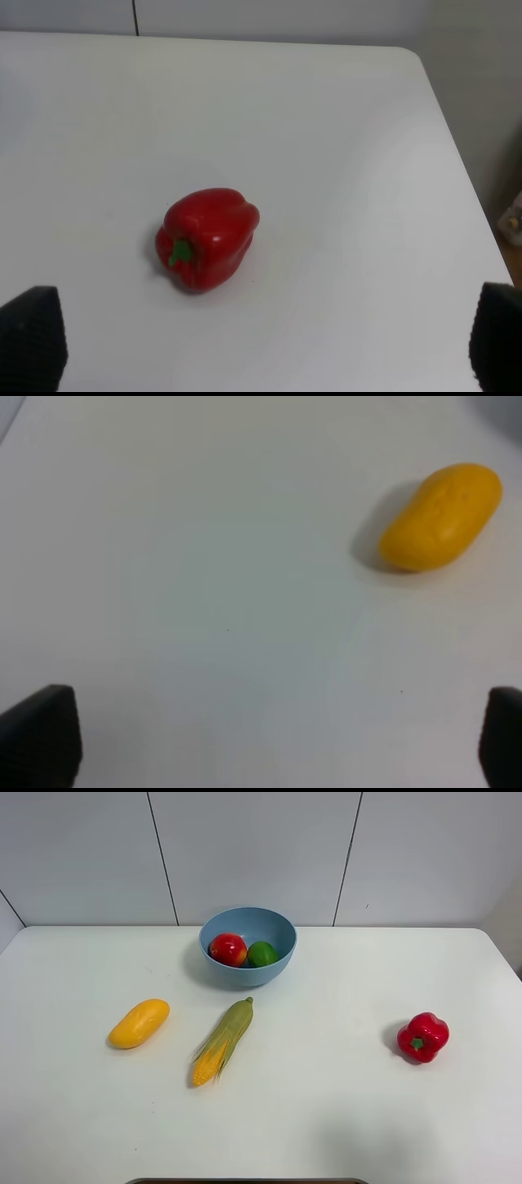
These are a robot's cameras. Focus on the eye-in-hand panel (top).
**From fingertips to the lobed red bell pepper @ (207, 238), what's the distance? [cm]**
25.6 cm

